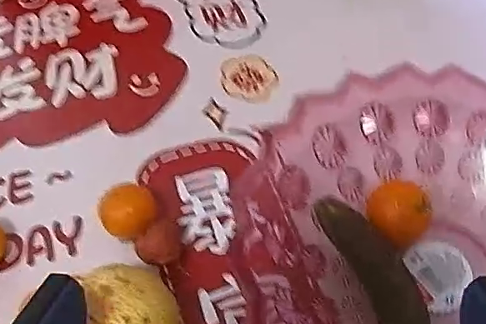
The large orange at (397, 208) has a width of 4cm.
Relative to the camera, the large orange at (397, 208) sits at a depth of 31cm.
